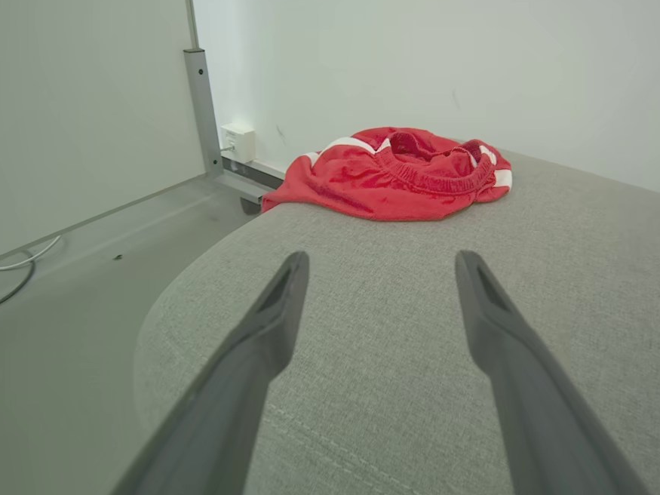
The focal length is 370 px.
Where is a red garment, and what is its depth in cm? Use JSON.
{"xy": [392, 173], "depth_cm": 36.6}
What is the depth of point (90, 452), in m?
0.46
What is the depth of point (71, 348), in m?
0.58
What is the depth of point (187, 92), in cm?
82.8
